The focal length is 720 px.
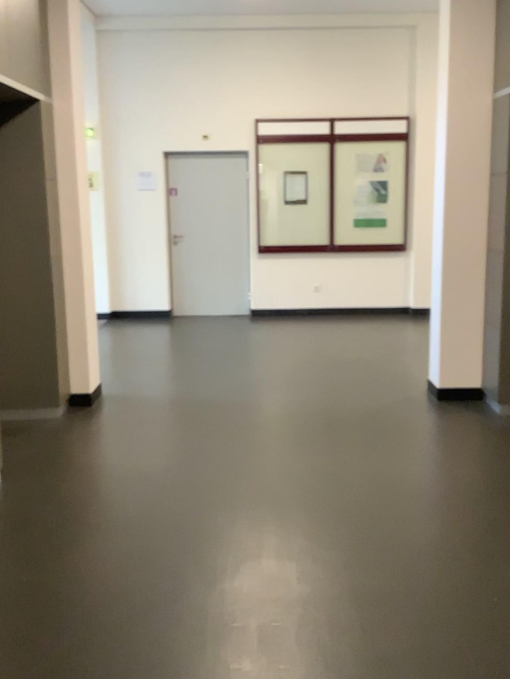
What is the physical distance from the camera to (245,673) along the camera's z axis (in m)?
2.25

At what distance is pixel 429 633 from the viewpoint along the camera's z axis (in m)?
2.43

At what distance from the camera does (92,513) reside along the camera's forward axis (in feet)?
11.1

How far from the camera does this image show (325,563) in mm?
2889

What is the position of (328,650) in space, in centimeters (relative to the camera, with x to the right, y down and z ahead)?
(24, 101, 235)

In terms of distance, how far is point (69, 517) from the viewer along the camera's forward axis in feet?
11.0

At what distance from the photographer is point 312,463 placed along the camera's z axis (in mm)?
3955

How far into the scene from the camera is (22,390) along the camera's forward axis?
4.66 metres

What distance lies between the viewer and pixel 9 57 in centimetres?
400

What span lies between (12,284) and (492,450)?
3103mm

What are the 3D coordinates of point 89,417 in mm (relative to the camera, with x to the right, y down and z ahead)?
(-1104, 518, 4821)

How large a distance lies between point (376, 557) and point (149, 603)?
3.04 ft

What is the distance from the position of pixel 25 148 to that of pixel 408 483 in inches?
123

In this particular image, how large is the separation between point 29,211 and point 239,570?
111 inches

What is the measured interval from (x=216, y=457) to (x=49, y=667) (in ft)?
6.09

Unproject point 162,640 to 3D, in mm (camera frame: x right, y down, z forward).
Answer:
(-306, 997, 2418)

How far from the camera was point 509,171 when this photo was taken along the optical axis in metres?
4.48
